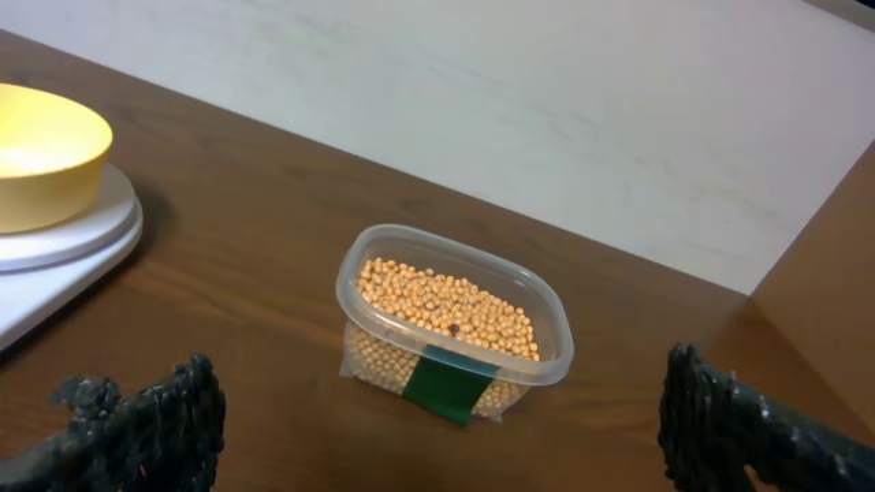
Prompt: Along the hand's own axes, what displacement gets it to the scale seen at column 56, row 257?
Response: 0.223 m to the left, 0.044 m down and 0.159 m forward

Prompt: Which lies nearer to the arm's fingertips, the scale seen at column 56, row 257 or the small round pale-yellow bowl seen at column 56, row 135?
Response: The scale

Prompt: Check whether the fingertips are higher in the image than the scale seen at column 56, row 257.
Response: No

